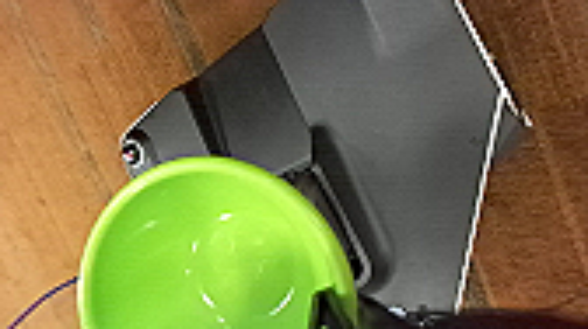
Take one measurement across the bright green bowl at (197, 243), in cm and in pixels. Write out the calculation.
Actual span ≈ 11.1 cm
Edges: (89, 243), (337, 243)
Apparent span = 337 − 89 = 248 px
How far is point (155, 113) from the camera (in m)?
0.60
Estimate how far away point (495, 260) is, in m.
0.67
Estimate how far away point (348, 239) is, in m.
0.41
